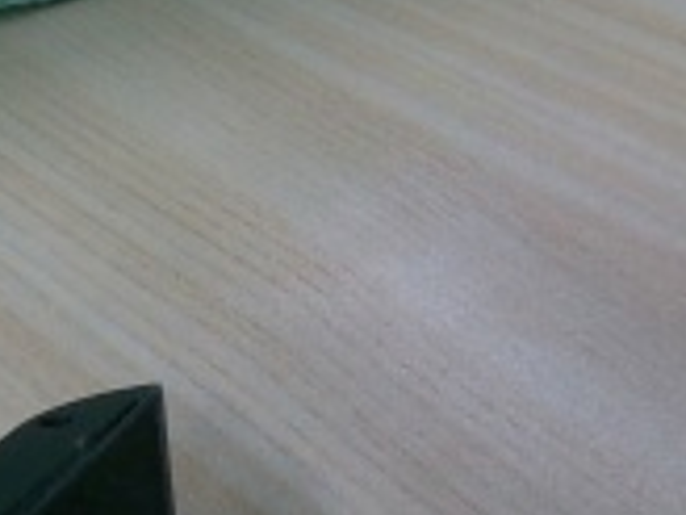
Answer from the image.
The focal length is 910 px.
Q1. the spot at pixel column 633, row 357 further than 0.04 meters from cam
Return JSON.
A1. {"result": true}

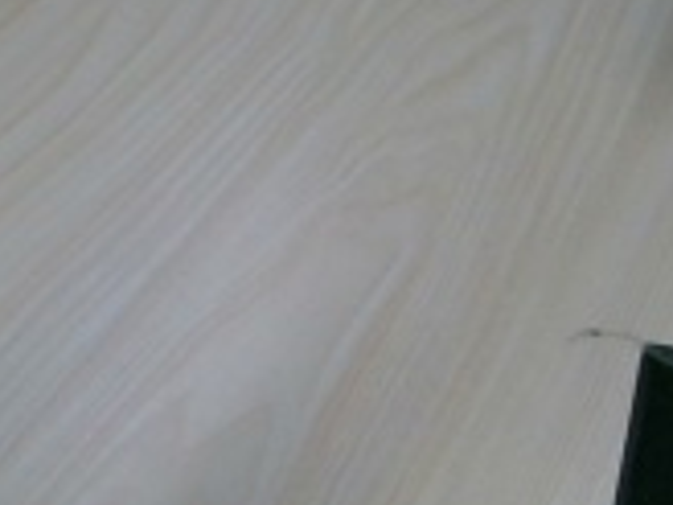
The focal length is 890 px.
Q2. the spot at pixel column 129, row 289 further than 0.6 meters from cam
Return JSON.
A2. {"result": false}

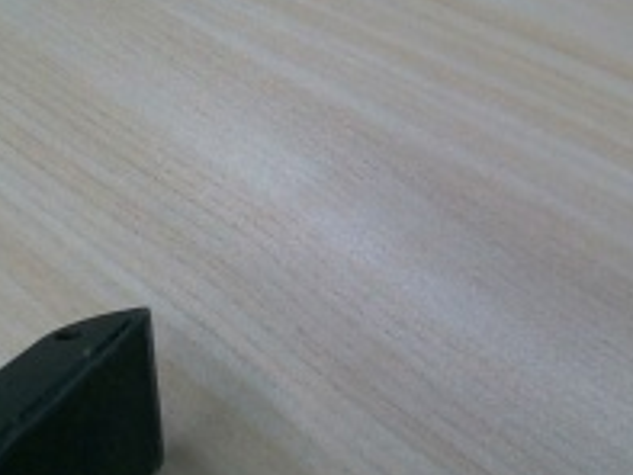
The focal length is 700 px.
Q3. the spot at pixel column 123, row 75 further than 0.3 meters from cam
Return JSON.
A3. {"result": false}

